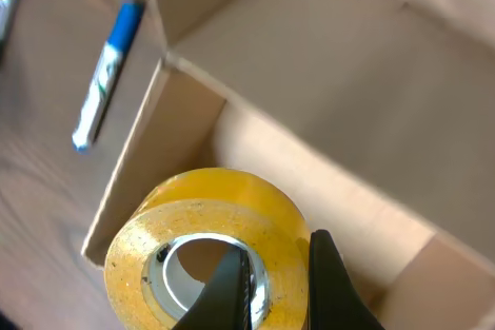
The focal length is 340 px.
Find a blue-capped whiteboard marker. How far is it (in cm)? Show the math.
Pixel: (115, 50)
Edges: (78, 150), (134, 0)
Apparent span = √((134 - 78)² + (150 - 0)²) = 160 px
Actual span ≈ 14.4 cm
Depth = focal length × actual span / apparent span = 340 × 14.4 / 160 = 30.6 cm
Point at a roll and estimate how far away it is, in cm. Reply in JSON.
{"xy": [216, 204], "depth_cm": 7.9}
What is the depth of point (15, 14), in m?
0.32
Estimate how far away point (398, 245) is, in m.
0.25
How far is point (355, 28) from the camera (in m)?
0.20
